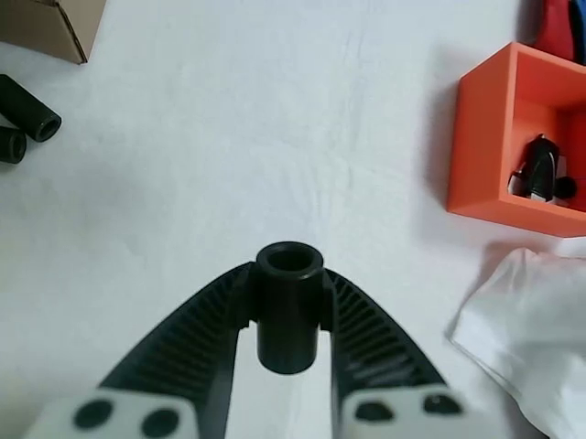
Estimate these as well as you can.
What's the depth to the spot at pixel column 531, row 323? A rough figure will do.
It's about 26 cm away.
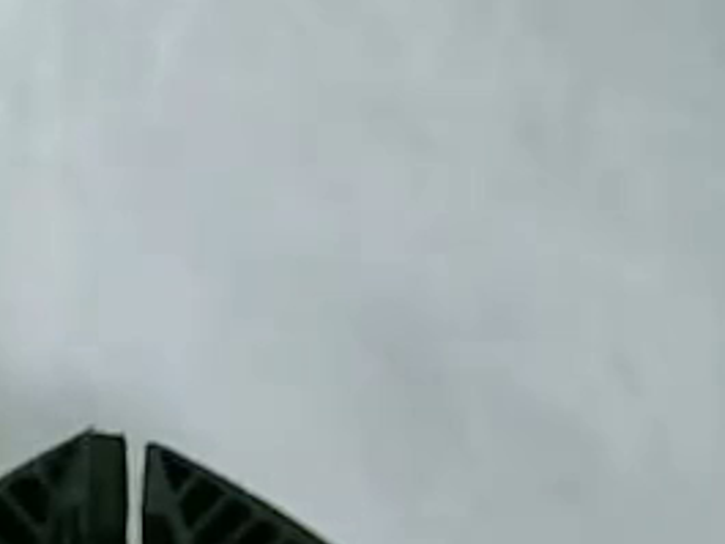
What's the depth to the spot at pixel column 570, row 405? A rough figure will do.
It's about 14 cm away.
